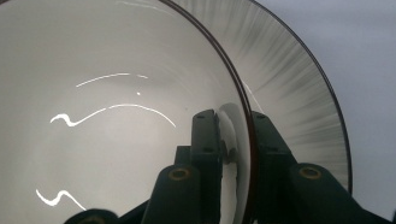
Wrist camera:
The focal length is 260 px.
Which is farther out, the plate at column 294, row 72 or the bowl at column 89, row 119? the bowl
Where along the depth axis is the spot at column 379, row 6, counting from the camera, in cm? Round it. 14cm
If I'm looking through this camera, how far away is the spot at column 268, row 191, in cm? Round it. 7cm
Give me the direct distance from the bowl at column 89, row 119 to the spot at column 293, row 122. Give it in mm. 105mm
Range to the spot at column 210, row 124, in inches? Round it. 3in
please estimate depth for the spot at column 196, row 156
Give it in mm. 73mm
